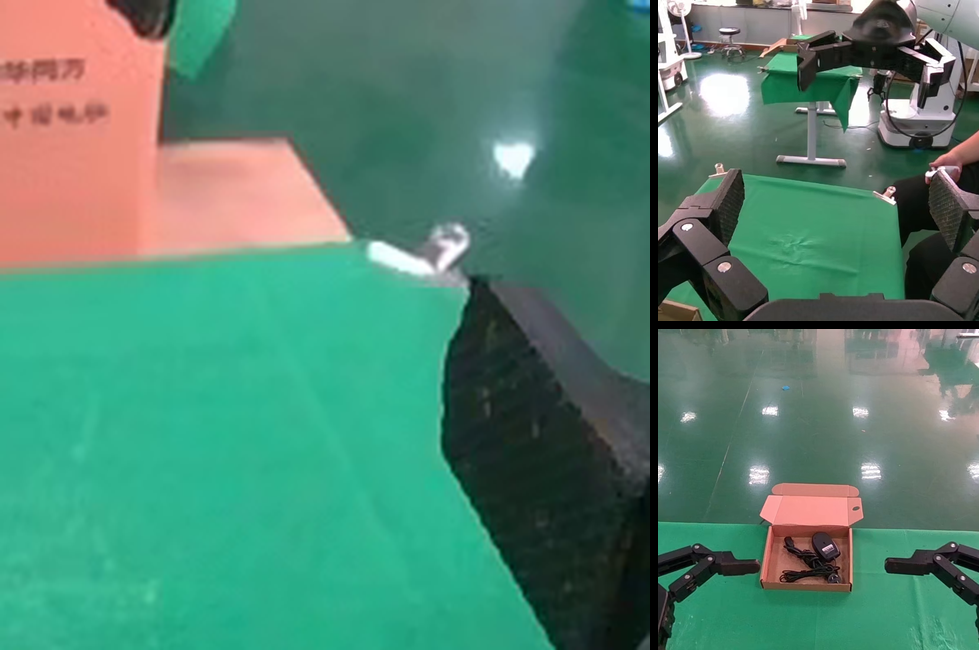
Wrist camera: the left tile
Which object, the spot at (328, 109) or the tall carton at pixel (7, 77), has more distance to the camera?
the spot at (328, 109)
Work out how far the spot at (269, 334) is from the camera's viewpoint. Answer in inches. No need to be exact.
approximately 38 inches
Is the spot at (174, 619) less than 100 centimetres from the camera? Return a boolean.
true
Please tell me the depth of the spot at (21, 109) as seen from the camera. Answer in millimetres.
approximately 1618 millimetres
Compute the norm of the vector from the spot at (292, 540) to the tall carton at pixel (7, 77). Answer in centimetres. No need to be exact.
approximately 93 centimetres
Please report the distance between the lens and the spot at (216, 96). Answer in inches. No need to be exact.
approximately 99 inches
